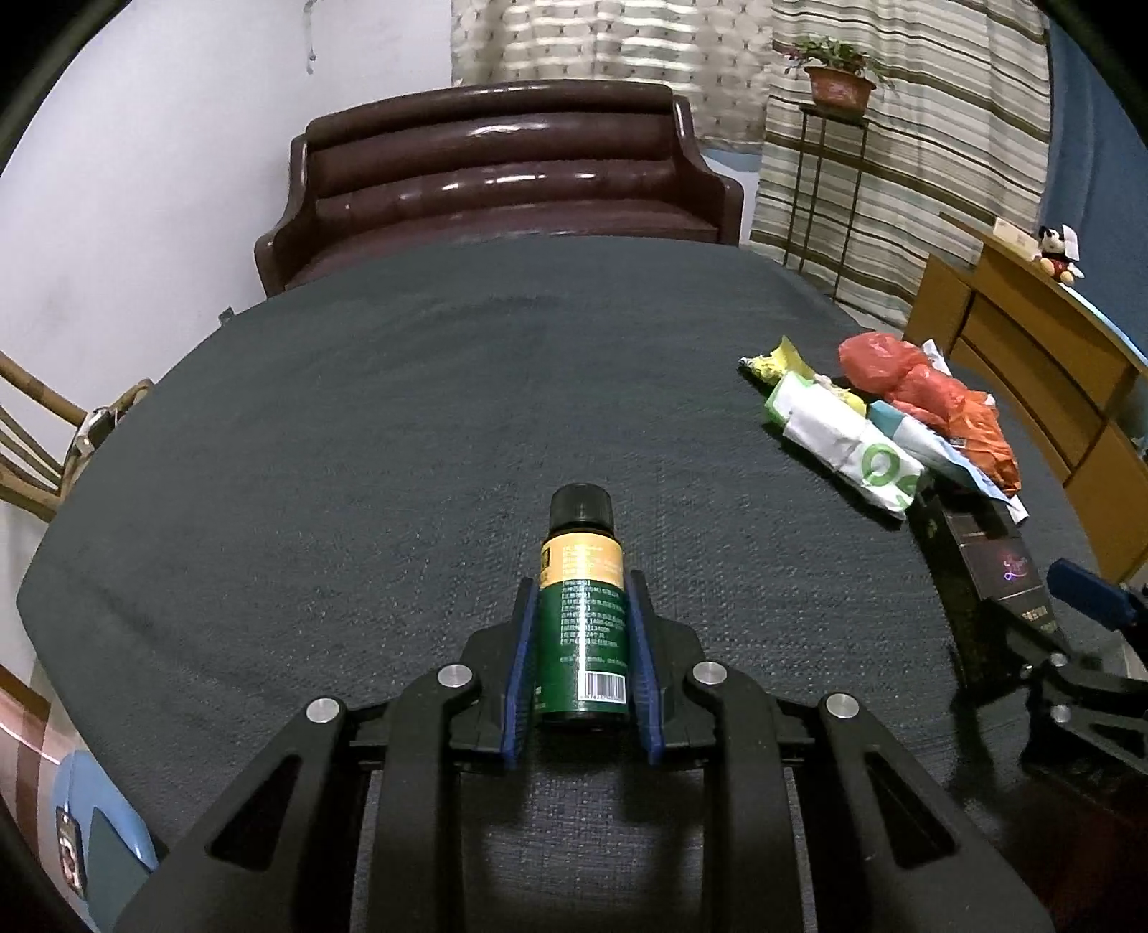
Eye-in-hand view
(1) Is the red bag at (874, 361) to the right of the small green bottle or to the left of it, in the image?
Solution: right
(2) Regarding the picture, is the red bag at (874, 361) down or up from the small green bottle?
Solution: up
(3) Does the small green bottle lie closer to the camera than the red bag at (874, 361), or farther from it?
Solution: closer
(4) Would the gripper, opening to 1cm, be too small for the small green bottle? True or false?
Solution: true
